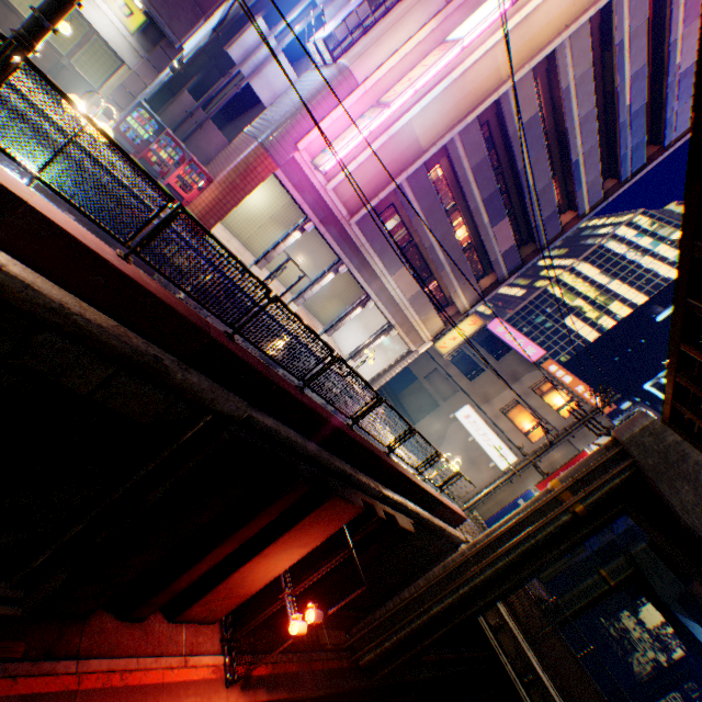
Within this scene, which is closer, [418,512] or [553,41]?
[418,512]

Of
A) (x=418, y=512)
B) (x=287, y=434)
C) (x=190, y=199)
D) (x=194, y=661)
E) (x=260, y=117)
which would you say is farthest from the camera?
(x=260, y=117)

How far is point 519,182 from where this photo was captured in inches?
800

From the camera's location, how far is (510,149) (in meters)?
19.0

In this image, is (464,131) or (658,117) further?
(658,117)

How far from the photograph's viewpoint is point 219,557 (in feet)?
28.9

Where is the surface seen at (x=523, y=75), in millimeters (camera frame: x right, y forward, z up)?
(7852, 15953, 12538)

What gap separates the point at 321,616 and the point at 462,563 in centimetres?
751

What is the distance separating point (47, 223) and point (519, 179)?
2114cm

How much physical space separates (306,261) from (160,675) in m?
22.3

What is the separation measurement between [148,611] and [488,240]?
22115 millimetres

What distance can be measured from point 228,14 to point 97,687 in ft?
76.1

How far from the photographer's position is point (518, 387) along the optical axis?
29.2m

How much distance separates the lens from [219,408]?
7.02m

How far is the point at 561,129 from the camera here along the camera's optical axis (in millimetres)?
19484

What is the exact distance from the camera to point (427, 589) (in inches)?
576

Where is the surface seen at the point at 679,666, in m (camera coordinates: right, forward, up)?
(50.92, 54.41, -48.88)

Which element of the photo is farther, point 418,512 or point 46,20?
point 418,512

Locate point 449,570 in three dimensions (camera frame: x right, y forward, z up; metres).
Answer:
(3.99, 14.28, -8.95)

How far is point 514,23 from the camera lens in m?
14.6

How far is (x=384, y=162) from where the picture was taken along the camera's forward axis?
53.2 feet

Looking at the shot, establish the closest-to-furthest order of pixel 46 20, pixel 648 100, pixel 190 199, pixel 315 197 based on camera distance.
pixel 46 20 → pixel 190 199 → pixel 315 197 → pixel 648 100

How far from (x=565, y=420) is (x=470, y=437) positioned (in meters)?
6.96
